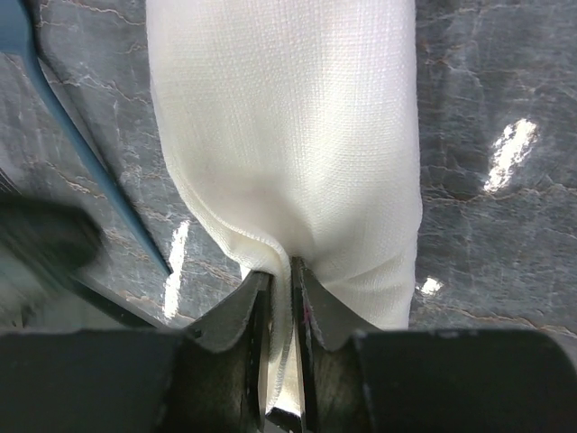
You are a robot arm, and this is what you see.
Prompt: Would the surface at (127, 124) be farther from the viewpoint than the surface at (285, 266)? (yes/no)
Response: yes

Prompt: What's the camera's distance to the surface at (242, 172)? (Unit: centimetres) Round it. Tell me briefly.
Response: Depth: 13cm.

Prompt: Would you say the surface at (319, 45) or the surface at (478, 266) is farther from the camera? Tell me briefly.
Response: The surface at (478, 266).

Prompt: Let me know the depth of the surface at (297, 138). (Unit: centimetres) Round it. Tell me briefly.
Response: Maybe 12cm.

